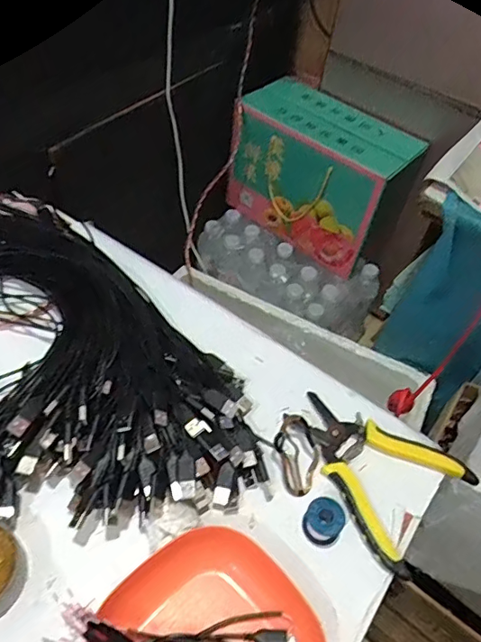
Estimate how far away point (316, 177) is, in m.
0.922
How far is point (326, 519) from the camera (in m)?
0.395
